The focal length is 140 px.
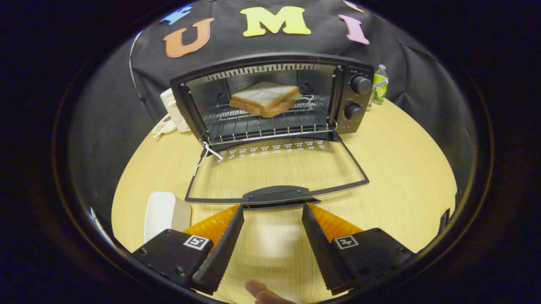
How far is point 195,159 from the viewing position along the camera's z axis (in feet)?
0.839

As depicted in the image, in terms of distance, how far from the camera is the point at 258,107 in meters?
0.221

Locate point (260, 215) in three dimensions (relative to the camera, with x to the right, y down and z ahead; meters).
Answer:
(-0.018, 0.084, 0.163)

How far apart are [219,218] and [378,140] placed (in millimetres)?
320

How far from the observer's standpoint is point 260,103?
216mm

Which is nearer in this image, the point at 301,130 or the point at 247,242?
the point at 247,242

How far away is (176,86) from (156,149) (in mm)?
304

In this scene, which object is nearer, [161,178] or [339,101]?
[339,101]

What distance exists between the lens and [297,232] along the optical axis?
0.139 meters

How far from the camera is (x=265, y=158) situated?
0.234m

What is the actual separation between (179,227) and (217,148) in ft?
0.578

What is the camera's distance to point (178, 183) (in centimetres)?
21.4

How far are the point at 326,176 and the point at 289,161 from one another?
6.6 cm

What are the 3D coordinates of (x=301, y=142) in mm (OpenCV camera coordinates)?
(52, -31, 253)

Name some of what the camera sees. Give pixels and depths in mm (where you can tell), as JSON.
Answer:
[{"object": "wire rack", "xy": [270, 124]}, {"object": "green bottle", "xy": [379, 84]}, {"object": "wooden table", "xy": [401, 169]}, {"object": "toaster oven", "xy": [274, 99], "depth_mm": 217}, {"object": "loose white string", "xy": [214, 155]}, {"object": "white power strip", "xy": [173, 109], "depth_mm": 250}]

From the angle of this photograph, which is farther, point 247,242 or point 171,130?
point 171,130

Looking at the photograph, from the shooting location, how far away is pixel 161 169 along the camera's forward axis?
9.78 inches

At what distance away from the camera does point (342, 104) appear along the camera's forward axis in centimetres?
18.6
